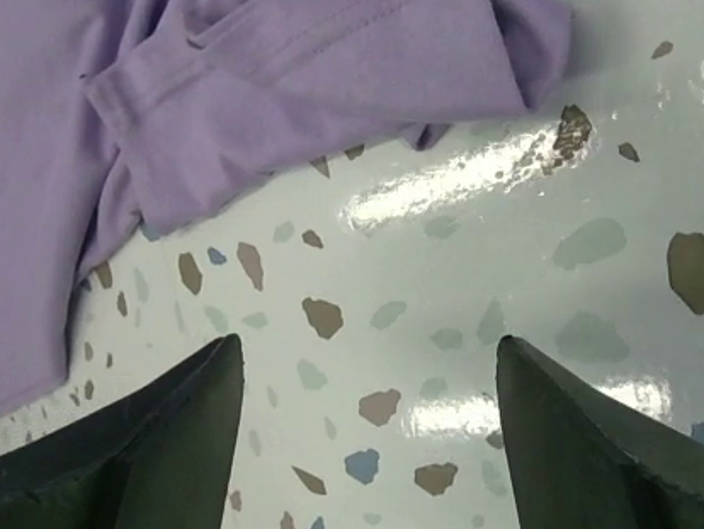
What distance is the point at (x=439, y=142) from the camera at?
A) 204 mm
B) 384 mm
A) 204 mm
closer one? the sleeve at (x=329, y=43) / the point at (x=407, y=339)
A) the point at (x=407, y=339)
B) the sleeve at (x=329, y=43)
B) the sleeve at (x=329, y=43)
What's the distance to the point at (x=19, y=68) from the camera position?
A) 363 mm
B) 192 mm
A) 363 mm
